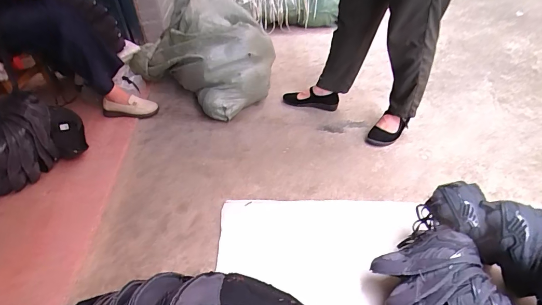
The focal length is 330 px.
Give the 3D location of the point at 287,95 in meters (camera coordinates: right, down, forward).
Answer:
(0.071, -0.261, 1.540)

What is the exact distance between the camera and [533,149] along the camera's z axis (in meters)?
1.293

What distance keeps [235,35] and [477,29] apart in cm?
196.4

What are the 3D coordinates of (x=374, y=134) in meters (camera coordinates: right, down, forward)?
(0.395, -0.070, 1.314)

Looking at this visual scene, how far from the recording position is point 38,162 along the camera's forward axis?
112.1cm

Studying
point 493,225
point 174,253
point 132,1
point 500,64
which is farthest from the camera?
point 132,1

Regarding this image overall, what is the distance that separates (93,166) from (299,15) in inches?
68.54

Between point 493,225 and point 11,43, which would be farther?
point 11,43

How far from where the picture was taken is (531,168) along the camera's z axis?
1.208 metres

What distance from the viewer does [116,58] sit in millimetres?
1442

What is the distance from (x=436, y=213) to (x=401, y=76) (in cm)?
60.0

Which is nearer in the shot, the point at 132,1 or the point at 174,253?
the point at 174,253

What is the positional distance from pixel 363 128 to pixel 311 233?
54.9 cm

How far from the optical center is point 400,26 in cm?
111.0

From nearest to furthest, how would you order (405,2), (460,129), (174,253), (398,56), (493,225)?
(493,225) → (174,253) → (405,2) → (398,56) → (460,129)

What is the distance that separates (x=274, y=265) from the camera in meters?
0.922

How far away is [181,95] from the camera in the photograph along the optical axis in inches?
60.22

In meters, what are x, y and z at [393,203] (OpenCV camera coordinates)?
(0.359, 0.153, 1.013)

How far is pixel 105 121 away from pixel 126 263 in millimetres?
779

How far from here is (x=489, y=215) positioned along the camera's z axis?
760mm

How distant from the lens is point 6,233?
97.2cm

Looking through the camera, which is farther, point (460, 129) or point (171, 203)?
point (460, 129)

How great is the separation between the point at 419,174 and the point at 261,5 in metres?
1.547
